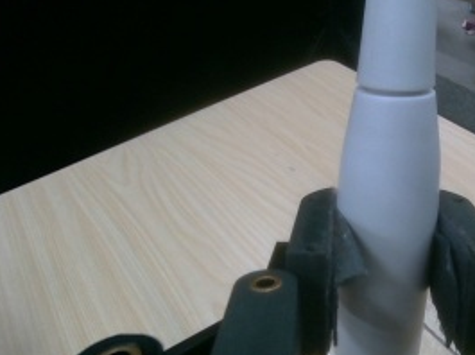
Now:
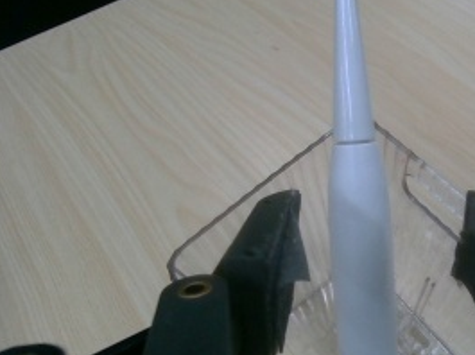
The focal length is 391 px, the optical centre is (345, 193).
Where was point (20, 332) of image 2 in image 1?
out of view
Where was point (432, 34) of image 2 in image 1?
hidden
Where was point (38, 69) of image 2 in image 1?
[99, 182]
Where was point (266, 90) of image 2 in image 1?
[284, 204]
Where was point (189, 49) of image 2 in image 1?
[222, 168]
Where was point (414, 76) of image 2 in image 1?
hidden
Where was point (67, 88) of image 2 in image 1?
[122, 199]
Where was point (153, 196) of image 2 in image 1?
[193, 292]
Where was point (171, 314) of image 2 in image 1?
on the gripper
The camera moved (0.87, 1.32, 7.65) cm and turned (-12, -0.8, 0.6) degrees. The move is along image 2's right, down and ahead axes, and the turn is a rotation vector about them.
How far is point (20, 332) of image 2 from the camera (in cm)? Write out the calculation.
Match in image 1: out of view, so can't triangulate
Depth: about 22.8 cm
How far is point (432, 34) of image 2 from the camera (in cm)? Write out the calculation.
Match in image 1: hidden, so can't triangulate
Depth: about 36.3 cm
